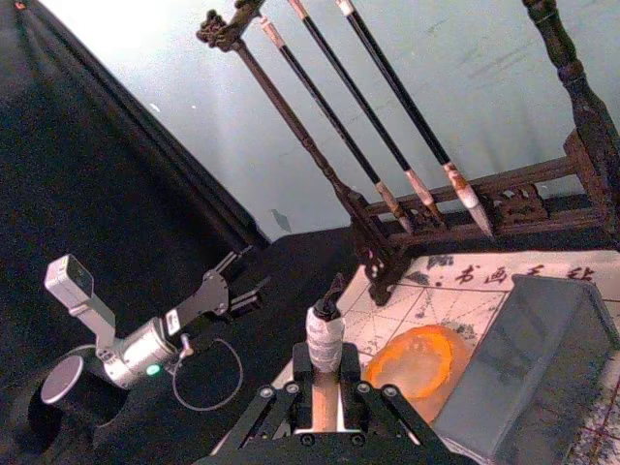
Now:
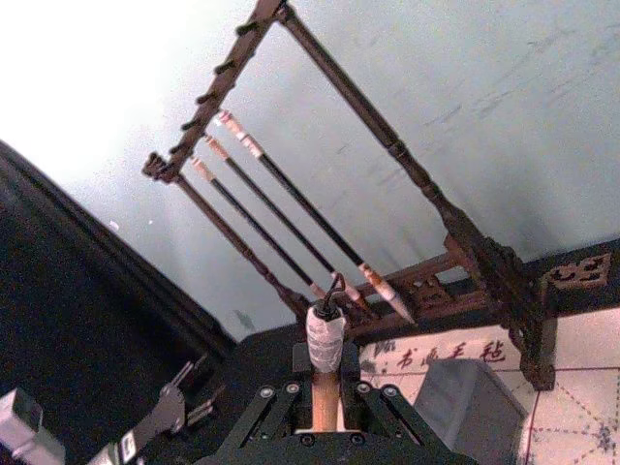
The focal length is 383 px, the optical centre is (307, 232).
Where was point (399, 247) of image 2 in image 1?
[475, 156]
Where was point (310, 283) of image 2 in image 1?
[376, 181]
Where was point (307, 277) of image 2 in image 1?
[374, 174]
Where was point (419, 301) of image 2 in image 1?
[503, 214]
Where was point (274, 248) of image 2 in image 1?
[342, 137]
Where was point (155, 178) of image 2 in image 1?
[211, 45]
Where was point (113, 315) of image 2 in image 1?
[152, 201]
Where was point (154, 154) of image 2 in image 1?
[213, 13]
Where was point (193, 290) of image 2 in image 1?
[231, 184]
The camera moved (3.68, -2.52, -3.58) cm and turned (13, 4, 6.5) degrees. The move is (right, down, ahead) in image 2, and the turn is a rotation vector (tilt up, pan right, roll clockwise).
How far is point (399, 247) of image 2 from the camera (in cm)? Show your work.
In image 1: (475, 156)
Lens distortion: small
Without the rotation = (475, 156) rotated by (-13, -4, -6.5) degrees = (436, 229)
Disparity in x = 436 − 399 = 37 px
Pixels from centre = 436 − 307 = 129 px
Depth = (focal length × move right − pixels from centre × move ahead) ÷ disparity = (383 × 3.68 − 129 × (-3.58)) ÷ 37 = (1409.44 − (-461.82)) ÷ 37 = 1871.26 ÷ 37 = 50.6 cm
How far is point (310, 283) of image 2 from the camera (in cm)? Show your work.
In image 1: (376, 181)
Lens distortion: small
Without the rotation = (376, 181) rotated by (-13, -4, -6.5) degrees = (347, 262)
Disparity in x = 347 − 310 = 37 px
Pixels from centre = 347 − 307 = 40 px
Depth = (focal length × move right − pixels from centre × move ahead) ÷ disparity = (383 × 3.68 − 40 × (-3.58)) ÷ 37 = (1409.44 − (-143.2)) ÷ 37 = 1552.64 ÷ 37 = 42.0 cm
